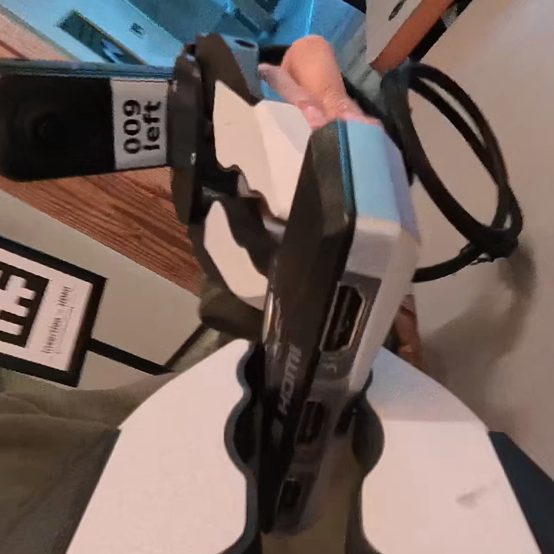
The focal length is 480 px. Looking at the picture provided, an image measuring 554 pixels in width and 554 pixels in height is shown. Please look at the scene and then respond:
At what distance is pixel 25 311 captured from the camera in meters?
0.839

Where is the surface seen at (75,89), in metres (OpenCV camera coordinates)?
(-0.083, -0.072, 0.226)

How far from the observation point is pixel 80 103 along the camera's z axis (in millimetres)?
228

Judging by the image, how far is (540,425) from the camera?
247mm

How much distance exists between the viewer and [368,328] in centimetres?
8.7

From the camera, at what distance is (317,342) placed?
3.45 inches

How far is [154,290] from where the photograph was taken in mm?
3686

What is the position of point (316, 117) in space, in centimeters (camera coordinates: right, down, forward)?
(1.6, -5.4, 19.1)

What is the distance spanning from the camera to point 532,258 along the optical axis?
1.068 feet

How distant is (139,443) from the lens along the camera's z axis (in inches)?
3.43

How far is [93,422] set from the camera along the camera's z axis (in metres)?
0.404

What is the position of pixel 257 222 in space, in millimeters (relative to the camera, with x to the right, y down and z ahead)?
(-7, -18, 205)
